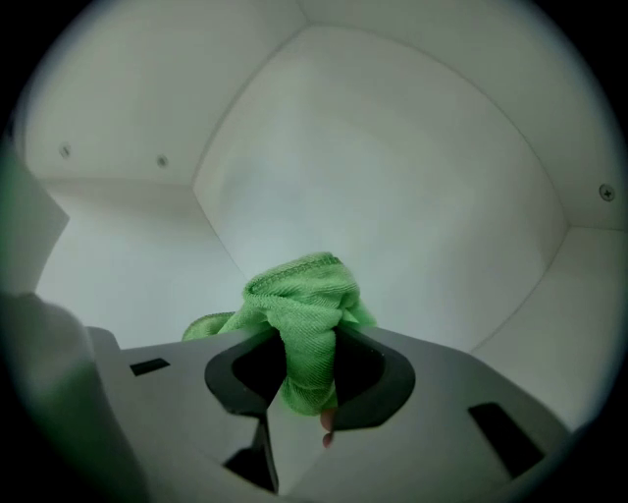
<question>Please tell me the depth of the cloth seen at (300, 305) as seen from the camera. Give it in meters.</question>
<answer>The cloth seen at (300, 305) sits about 0.085 m away.</answer>
<question>Is the camera more than 0.08 m away from the point at (200, 298)? (Y/N)</question>
<answer>Y</answer>
<question>Give me the range from the camera to the point at (408, 217). Give it in meters.</question>
<answer>0.102 m or so.</answer>
<question>the depth at the point at (289, 298), in meters?</question>
<answer>Looks like 0.088 m.</answer>
<question>Checking: how far is the point at (405, 290) from my camera right now, in meters?</question>
<answer>0.108 m, roughly.</answer>
<question>closer to camera: the point at (247, 177) or the point at (298, 292)?</question>
<answer>The point at (298, 292), by the look of it.</answer>
<question>How far are the point at (408, 217) and the point at (200, 298) from each other, in meters?</question>
<answer>Roughly 0.204 m in a straight line.</answer>
